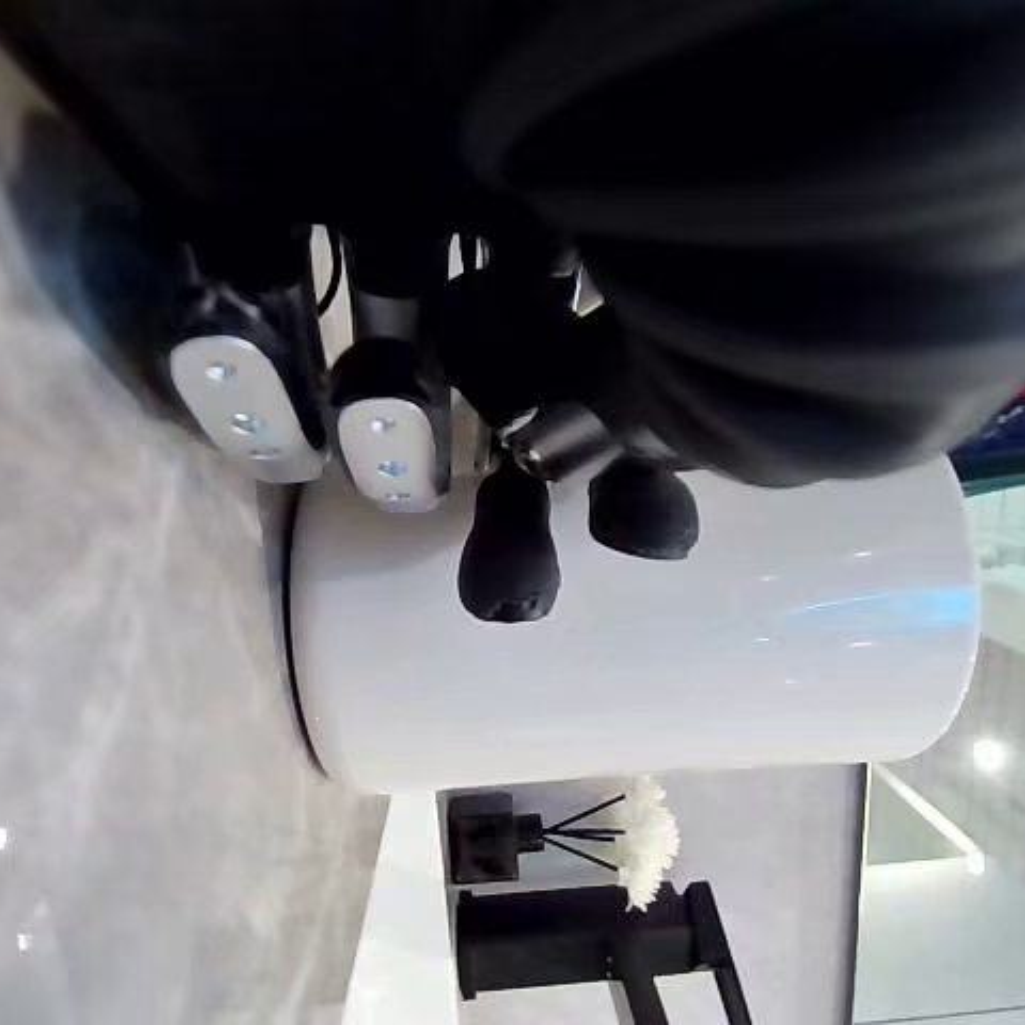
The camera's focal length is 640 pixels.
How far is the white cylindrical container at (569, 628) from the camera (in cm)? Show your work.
Real size ≈ 14.0 cm
Endpoints: (292, 636), (975, 617)
Size in pixels = √((975 − 292)² + (636 − 617)²) = 683 px
Depth = focal length × real size / size in pixels = 640 × 14.0 / 683 = 13.1 cm
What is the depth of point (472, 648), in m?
0.133
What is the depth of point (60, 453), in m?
0.069
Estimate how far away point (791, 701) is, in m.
0.133
